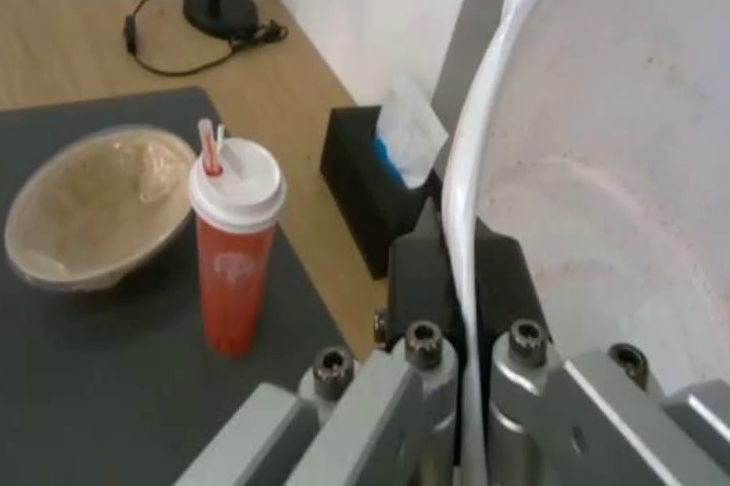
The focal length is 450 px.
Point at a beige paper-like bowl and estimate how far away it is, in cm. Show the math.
Location: (105, 205)
Edge pixels: (60, 151), (143, 262)
Span in the image = √((143 - 60)² + (262 - 151)²) = 139 px
True span ≈ 15.5 cm
Depth = focal length × true span / span in the image = 450 × 15.5 / 139 = 50.2 cm
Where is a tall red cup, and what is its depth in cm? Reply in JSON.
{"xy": [237, 202], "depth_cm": 40.5}
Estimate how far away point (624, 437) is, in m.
0.066
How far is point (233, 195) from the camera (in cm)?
40.8
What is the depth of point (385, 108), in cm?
71.9
